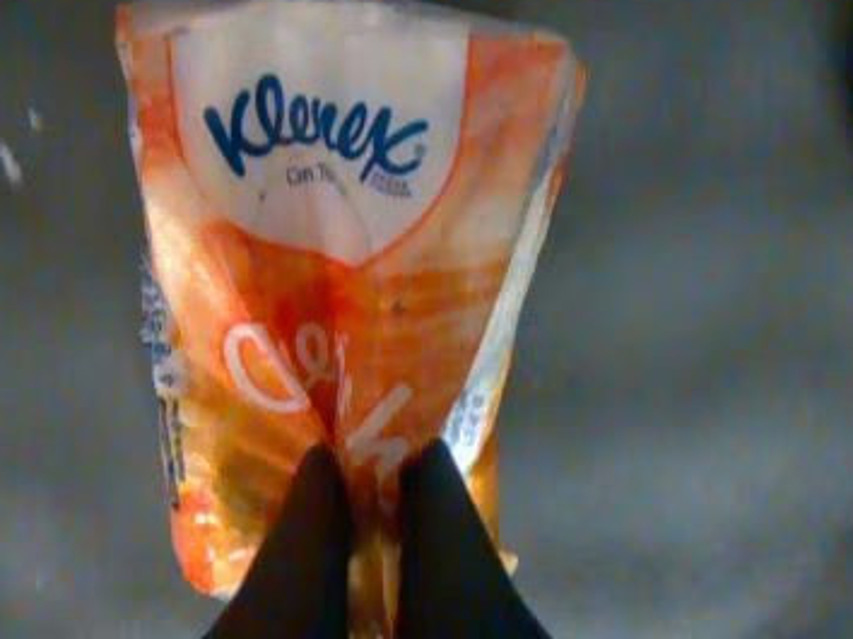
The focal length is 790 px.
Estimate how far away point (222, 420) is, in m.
0.094
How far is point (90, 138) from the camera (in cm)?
11.4
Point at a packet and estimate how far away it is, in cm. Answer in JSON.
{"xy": [353, 119], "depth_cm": 8.6}
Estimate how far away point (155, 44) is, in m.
0.089
